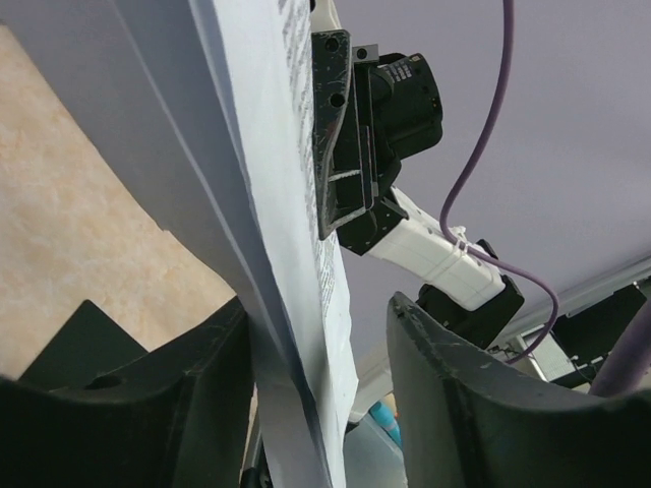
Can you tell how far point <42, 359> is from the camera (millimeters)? Approximately 459 mm.
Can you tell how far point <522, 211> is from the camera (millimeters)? Approximately 881 mm.
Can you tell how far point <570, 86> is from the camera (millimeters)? Approximately 785 mm.
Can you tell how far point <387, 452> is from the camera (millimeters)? Approximately 1056 mm.
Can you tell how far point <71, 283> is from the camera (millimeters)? Approximately 541 mm.
